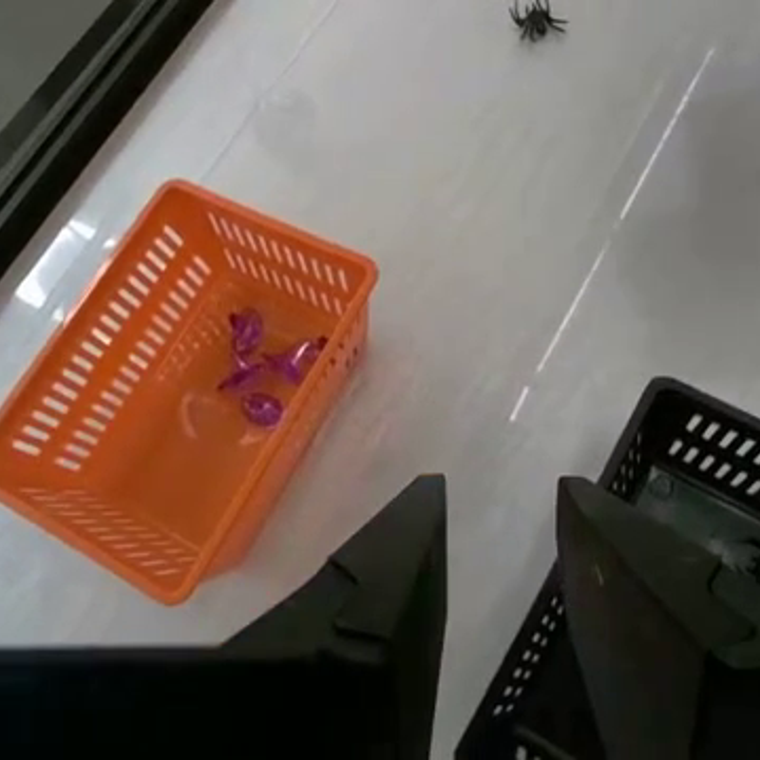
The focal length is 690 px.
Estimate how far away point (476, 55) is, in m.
0.381
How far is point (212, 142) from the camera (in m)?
0.382
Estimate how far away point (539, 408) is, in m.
0.311
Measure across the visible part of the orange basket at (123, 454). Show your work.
True span: about 15.1 cm
Edges: (78, 550), (282, 222)
Span in pixels = sqrt((282 - 78)^2 + (550 - 222)^2) = 386 px
